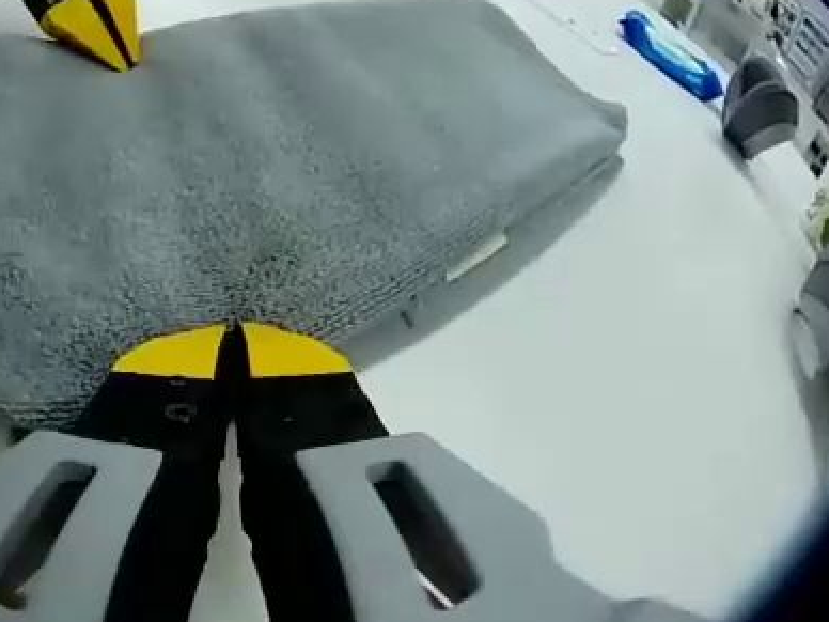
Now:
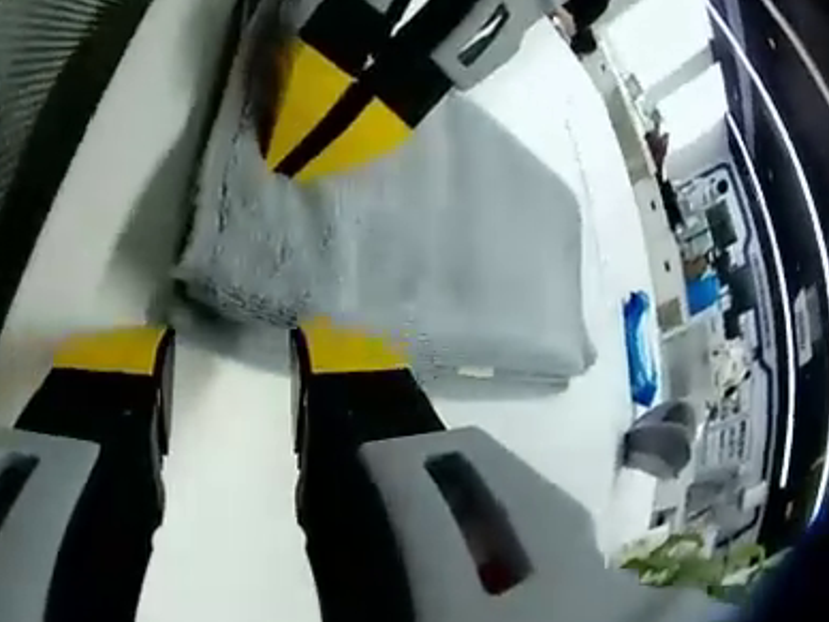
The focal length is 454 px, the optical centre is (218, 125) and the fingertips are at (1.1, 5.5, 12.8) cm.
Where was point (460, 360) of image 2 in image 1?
[448, 262]
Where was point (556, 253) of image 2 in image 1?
[501, 55]
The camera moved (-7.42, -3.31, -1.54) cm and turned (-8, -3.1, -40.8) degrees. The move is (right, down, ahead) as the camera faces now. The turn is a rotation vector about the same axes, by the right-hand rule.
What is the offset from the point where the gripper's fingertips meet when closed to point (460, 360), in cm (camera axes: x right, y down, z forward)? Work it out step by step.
Same point in image 1: (448, 262)
Lens distortion: too large to triangulate
Estimated depth ≈ 16.2 cm
Right of the camera ≈ 10.8 cm
Down from the camera ≈ 10.5 cm
Offset = (right, down, depth) - fingertips = (10.8, 10.5, 16.2) - (1.1, 5.5, 12.8) = (9.7, 5.0, 3.4) cm
If I closed now, would that point be between the fingertips? no
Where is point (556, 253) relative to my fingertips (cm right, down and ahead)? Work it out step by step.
Same point in image 1: (501, 55)
Lens distortion: too large to triangulate
Estimated depth ≈ 24.7 cm
Right of the camera ≈ 24.0 cm
Down from the camera ≈ 9.1 cm
Offset = (right, down, depth) - fingertips = (24.0, 9.1, 24.7) - (1.1, 5.5, 12.8) = (22.9, 3.6, 11.9) cm
If I closed now, would that point be between the fingertips? no
